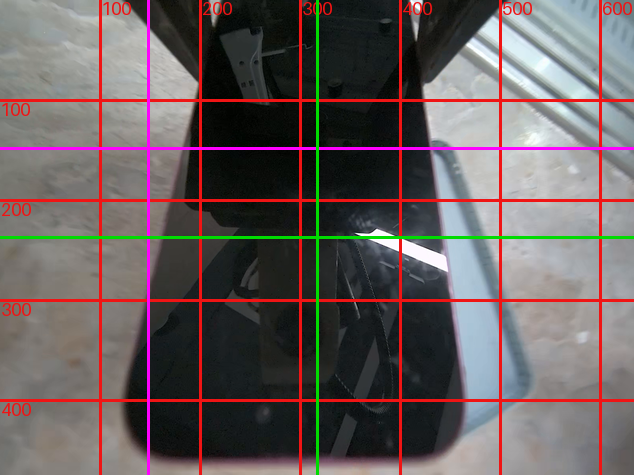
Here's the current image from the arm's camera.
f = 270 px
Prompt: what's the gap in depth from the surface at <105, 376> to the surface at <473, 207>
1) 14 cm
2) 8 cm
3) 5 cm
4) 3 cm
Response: 3

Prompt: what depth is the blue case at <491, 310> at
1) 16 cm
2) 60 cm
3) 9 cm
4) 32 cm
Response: 1

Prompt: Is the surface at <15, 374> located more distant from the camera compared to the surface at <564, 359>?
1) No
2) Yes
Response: 1

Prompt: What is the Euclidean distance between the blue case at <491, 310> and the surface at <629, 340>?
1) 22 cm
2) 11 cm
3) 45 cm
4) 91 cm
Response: 2

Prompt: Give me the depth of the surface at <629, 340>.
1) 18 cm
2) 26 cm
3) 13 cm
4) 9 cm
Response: 1

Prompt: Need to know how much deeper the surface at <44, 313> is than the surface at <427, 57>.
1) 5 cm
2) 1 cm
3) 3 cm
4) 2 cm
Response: 1

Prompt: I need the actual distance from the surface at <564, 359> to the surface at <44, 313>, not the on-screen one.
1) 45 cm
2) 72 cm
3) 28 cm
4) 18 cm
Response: 3

